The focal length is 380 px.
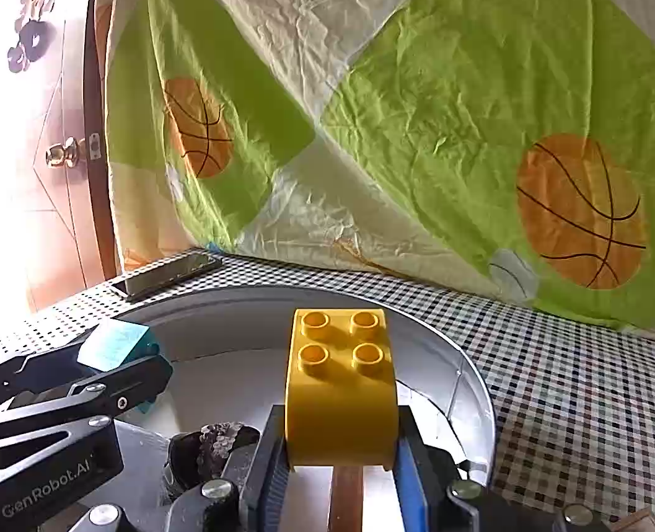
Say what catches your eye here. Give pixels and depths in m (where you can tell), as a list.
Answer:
- tray (476, 425)
- yellow brick (341, 394): 0.101 m
- brown comb (343, 530): 0.136 m

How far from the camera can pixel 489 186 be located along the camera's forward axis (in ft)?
1.213

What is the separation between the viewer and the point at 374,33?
0.368 metres

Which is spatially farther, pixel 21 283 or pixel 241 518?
pixel 21 283

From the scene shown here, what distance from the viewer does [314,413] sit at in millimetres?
99

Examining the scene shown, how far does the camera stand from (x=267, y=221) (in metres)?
0.530

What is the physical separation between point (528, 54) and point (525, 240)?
201mm

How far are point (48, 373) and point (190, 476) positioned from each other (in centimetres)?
8.8

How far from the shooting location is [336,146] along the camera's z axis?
1.498ft

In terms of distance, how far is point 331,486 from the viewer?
0.523 ft

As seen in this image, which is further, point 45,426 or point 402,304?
point 402,304

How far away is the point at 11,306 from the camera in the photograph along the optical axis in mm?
1103

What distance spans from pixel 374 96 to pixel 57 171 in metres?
0.741

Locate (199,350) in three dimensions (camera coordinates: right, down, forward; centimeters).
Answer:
(-10.6, 6.7, 29.7)

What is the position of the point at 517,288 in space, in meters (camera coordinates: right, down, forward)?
(0.222, 0.021, 0.406)

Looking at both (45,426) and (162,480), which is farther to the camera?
(162,480)

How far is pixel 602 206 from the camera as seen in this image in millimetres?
311

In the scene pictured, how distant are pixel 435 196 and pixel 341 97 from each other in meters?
0.159
